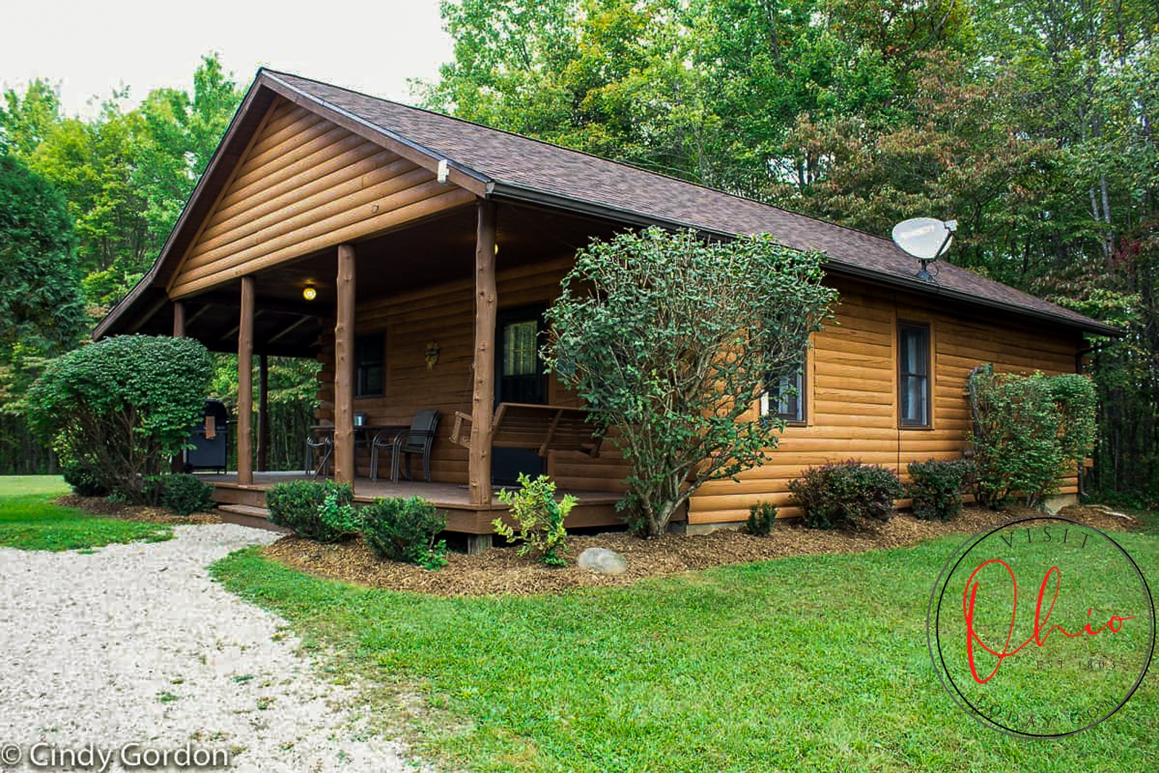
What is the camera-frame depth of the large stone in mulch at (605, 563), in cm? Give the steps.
Edge pixels: (577, 557), (627, 566)
Real span across the view ≈ 38.0 cm
Span in pixels = √((627 − 577)² + (566 − 557)²) = 51 px
Focal length ≈ 790 px
Depth = focal length × real span ÷ span in pixels = 790 × 38.0 ÷ 51 = 588.6 cm
